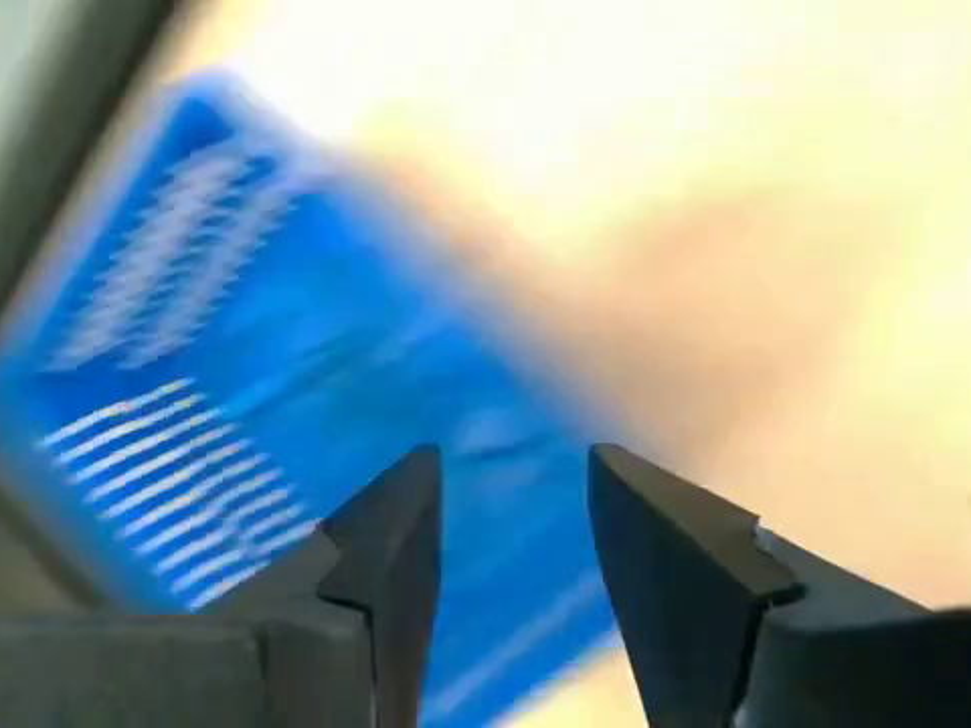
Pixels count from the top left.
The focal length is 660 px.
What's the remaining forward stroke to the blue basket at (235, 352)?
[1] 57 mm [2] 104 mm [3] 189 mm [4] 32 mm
2
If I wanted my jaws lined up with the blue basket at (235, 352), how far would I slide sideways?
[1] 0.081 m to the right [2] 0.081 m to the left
2
